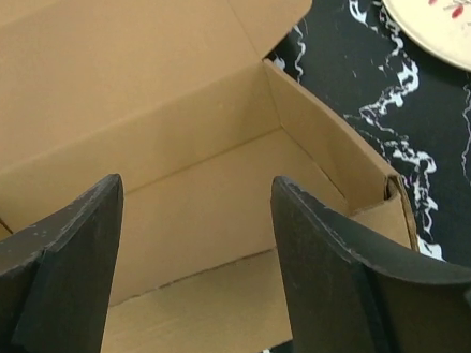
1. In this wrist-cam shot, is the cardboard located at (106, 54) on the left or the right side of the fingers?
Relative to my fingers, the cardboard is on my left.
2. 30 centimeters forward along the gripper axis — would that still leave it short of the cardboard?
no
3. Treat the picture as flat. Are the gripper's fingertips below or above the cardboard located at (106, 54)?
The gripper's fingertips appear below the cardboard located at (106, 54) in the picture.
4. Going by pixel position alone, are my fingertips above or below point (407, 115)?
In the photo, the fingertips are below point (407, 115).
